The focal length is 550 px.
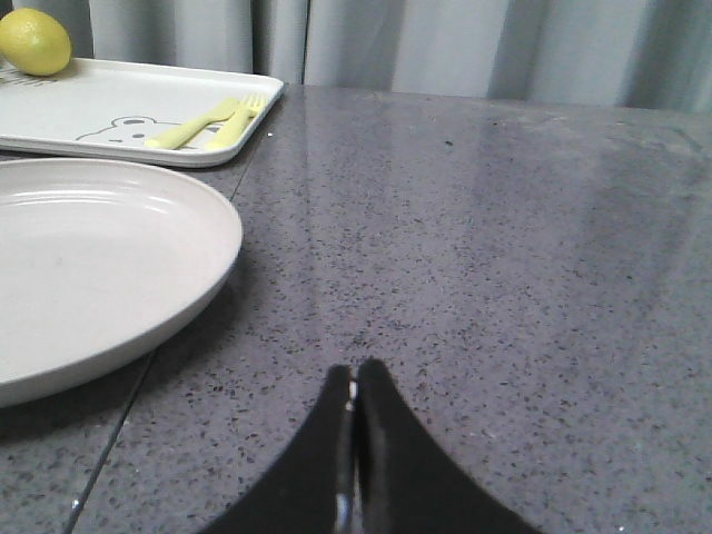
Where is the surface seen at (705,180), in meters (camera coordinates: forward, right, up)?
(0.468, 0.299, 0.062)

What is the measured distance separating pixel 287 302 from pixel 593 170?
32.6cm

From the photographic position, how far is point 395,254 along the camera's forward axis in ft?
1.032

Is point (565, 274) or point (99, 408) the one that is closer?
point (99, 408)

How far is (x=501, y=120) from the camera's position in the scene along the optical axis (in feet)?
1.933

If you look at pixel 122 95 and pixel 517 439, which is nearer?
pixel 517 439

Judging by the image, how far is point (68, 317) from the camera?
0.240 m

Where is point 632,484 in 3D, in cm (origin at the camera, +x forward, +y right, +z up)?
(18.7, 9.5, -7.8)

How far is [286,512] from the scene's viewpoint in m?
0.065

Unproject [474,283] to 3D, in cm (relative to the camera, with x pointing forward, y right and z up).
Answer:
(29.4, 6.5, -1.6)

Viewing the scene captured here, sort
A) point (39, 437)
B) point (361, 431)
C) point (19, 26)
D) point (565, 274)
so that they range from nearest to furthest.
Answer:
point (361, 431) < point (39, 437) < point (565, 274) < point (19, 26)

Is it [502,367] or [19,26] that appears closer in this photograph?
[502,367]

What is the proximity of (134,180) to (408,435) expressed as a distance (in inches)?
11.38

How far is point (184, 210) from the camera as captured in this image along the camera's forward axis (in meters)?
0.311

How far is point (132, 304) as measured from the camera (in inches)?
9.85

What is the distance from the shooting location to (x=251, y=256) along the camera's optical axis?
0.302 metres

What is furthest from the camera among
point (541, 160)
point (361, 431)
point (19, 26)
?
point (19, 26)

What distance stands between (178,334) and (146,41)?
0.555 metres

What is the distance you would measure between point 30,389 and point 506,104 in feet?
1.976

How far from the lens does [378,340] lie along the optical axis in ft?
0.801

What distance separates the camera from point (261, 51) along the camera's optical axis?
0.671 metres

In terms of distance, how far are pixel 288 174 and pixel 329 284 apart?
0.152 m

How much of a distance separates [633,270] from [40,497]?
0.998 ft
